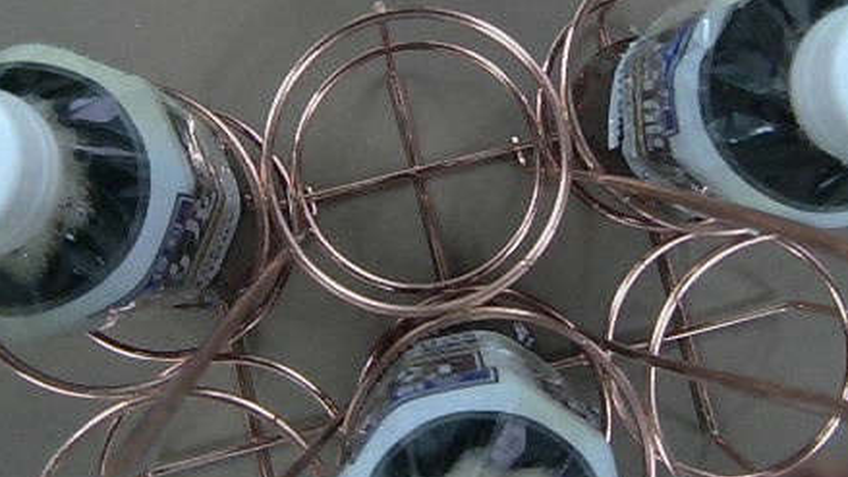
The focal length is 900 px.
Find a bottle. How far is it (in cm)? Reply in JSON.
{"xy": [47, 192], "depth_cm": 16.1}
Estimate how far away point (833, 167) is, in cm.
17.6
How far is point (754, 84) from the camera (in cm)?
17.9
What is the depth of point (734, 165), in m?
0.184
